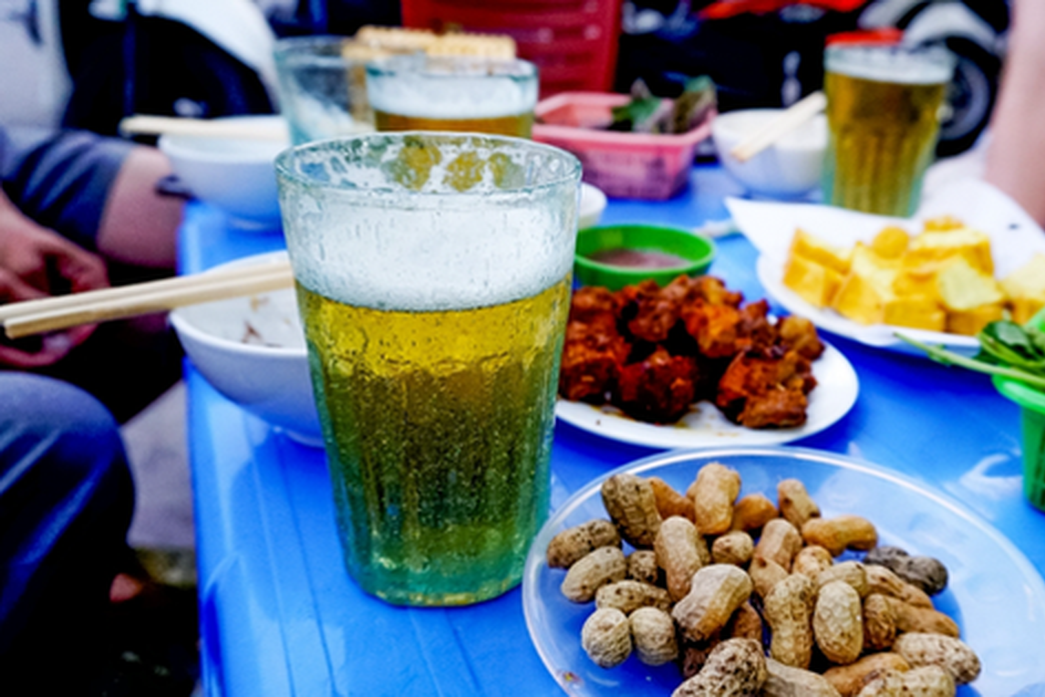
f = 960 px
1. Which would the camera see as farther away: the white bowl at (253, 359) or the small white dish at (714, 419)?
The small white dish is farther.
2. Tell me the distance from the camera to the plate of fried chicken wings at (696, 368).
The plate of fried chicken wings at (696, 368) sits about 41.1 cm away.
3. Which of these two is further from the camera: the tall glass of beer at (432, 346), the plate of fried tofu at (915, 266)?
The plate of fried tofu is the more distant one.
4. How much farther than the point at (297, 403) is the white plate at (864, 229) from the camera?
Estimated 24.7 cm.
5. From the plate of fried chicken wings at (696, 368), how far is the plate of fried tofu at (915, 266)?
Somewhere around 16.8 cm.
